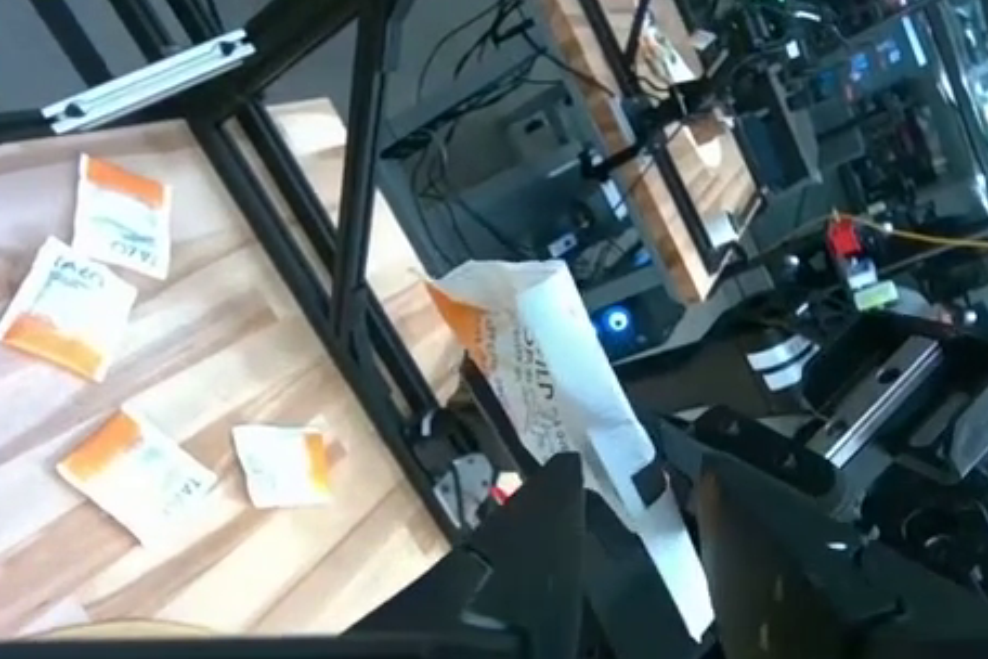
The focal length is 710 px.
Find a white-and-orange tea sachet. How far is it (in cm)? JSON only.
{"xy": [126, 469], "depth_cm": 47.1}
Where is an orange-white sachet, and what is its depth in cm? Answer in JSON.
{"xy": [63, 321], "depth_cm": 46.6}
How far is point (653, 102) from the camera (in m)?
1.630
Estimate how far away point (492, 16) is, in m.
1.607
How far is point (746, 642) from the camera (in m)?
0.092
